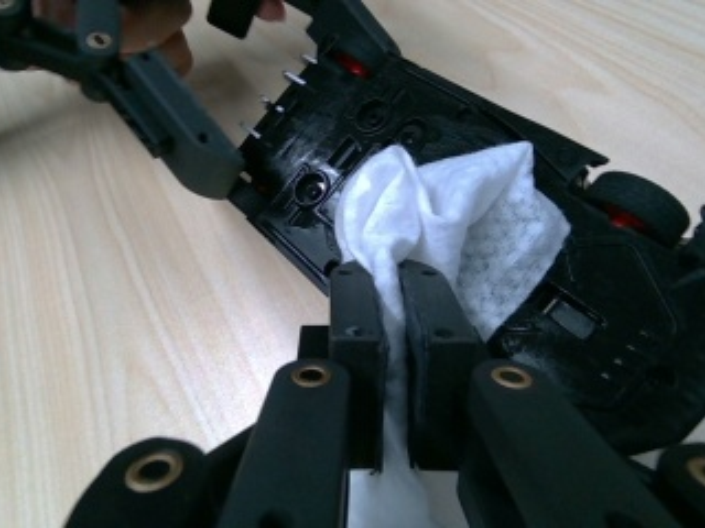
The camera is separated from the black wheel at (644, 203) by 0.09 meters.
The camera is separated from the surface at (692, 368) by 0.08 meters.
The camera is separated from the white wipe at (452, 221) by 0.09 meters.
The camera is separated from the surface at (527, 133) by 0.10 meters.
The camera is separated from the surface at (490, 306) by 0.10 meters.
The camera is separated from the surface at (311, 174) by 0.14 meters.
